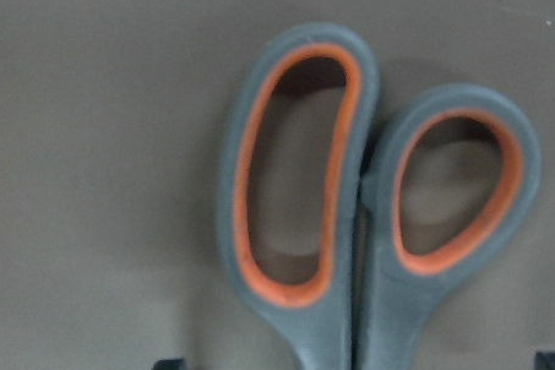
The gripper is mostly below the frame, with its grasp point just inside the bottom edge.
Operator: Could you tell me the side and height adjustment to line the gripper up with the handle at pixel x=308, y=313 (mm)?
Robot: left 13 / up 22
